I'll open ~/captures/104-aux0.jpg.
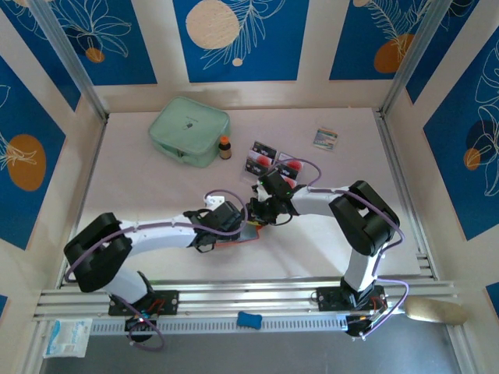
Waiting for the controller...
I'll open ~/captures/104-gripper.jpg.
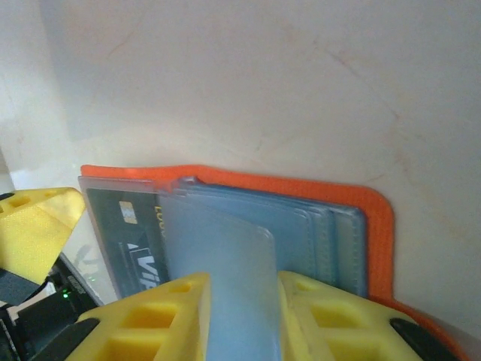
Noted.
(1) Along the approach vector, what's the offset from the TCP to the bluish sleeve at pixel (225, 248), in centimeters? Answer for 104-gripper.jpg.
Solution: 1.8 centimetres.
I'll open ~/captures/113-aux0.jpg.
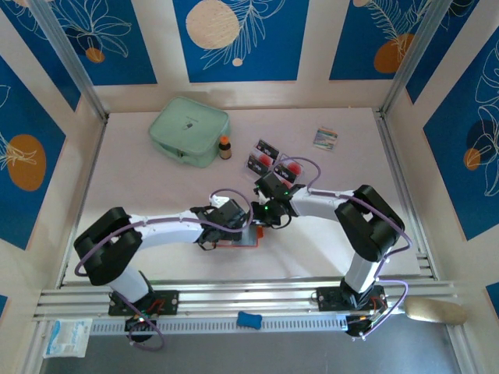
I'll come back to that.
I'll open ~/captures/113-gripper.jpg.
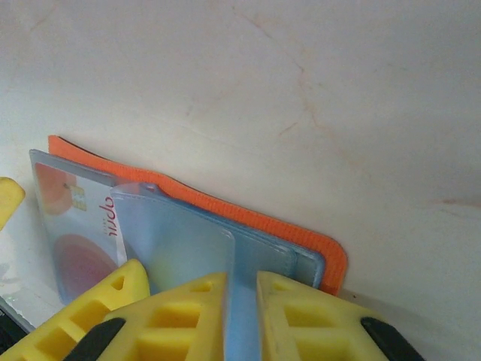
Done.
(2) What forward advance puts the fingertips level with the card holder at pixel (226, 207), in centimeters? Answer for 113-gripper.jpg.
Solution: 1.5 centimetres.
